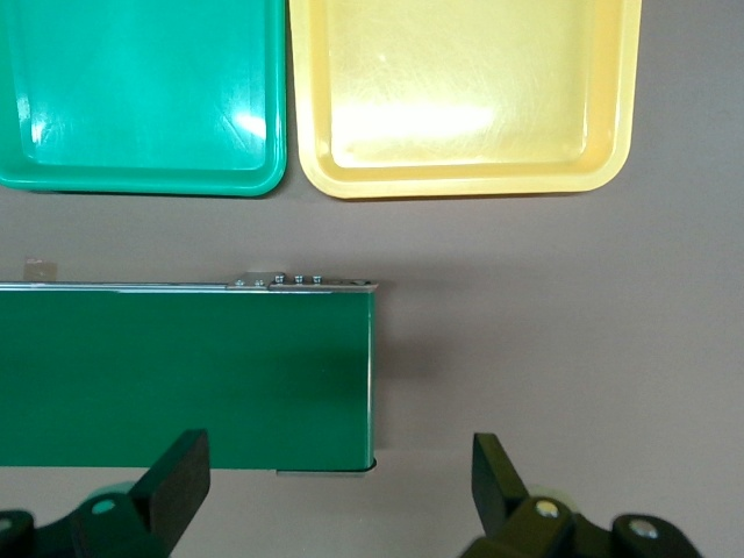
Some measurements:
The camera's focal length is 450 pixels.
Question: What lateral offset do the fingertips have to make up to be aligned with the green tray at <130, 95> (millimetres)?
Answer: 194 mm to the left.

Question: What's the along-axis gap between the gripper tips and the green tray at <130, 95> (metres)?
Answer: 0.239 m.

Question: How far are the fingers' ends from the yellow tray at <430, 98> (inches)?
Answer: 12.1 in.

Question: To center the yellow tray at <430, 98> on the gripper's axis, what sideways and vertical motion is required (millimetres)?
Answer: 60 mm to the right and 187 mm up.

